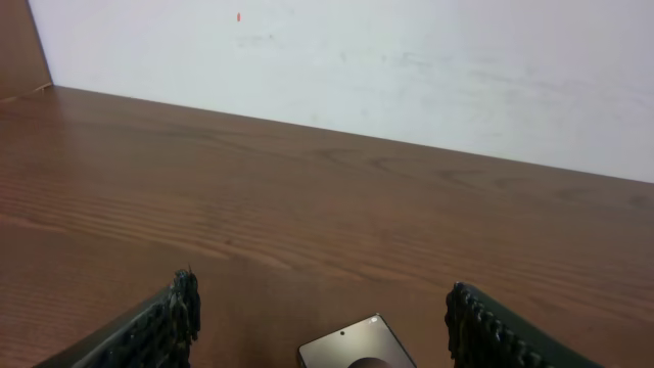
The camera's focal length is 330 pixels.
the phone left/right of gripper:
Right.
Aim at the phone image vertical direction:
Down.
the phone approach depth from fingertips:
10.1cm.
